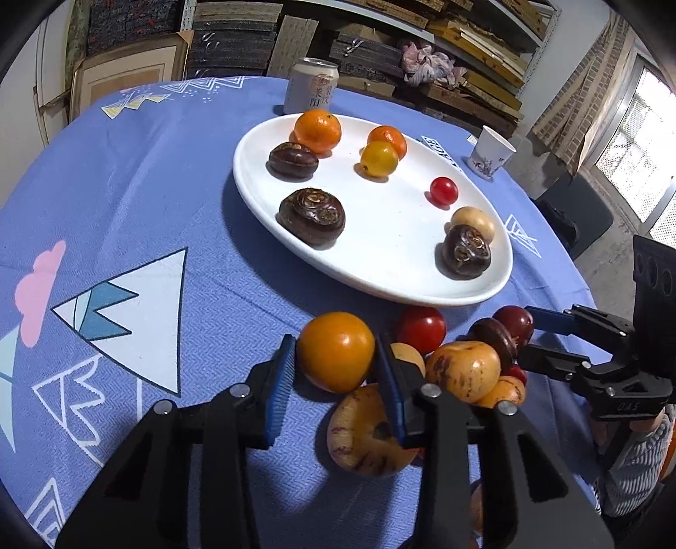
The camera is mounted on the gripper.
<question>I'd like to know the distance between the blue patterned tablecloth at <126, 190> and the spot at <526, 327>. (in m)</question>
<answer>0.342 m</answer>
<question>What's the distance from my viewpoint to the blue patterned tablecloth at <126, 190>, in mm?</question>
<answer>162 mm</answer>
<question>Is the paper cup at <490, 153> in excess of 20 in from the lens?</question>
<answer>No</answer>
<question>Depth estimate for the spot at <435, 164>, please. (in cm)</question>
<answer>28.2 cm</answer>
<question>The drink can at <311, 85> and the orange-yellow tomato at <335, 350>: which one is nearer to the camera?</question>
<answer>The orange-yellow tomato</answer>
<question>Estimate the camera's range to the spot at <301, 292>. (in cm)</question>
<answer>15.8 cm</answer>
